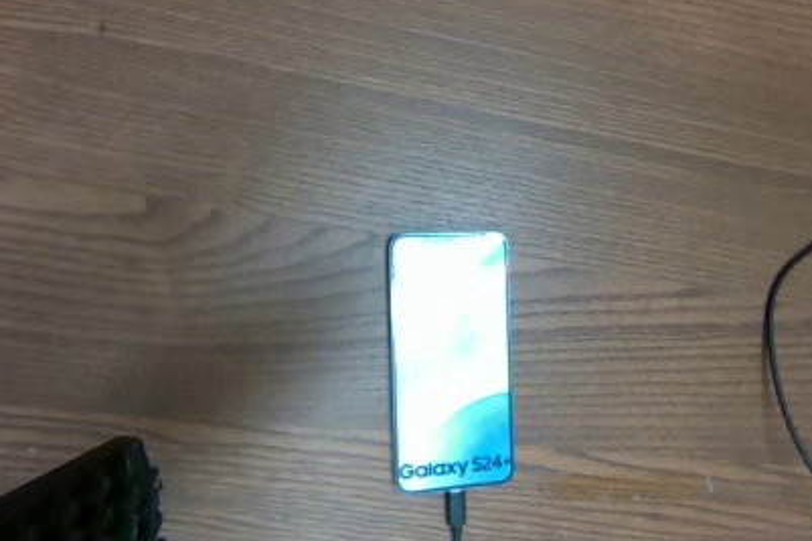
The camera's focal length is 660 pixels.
What's the distance from my viewpoint to the phone (centimeters)? -> roughly 41.1 cm
Looking at this picture, how long is the phone (centimeters)? -> roughly 15.7 cm
the phone how wide
Measure in centimeters. -> roughly 7.4 cm
